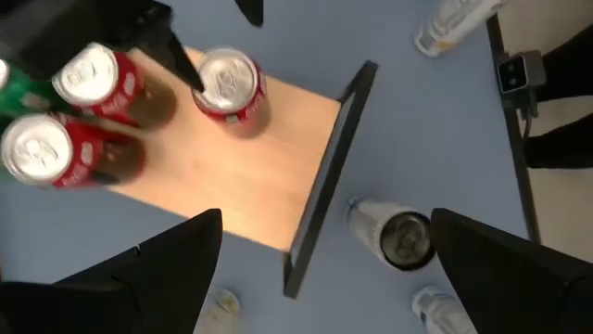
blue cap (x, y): no blue cap in this image
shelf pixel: 251,158
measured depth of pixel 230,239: 41cm
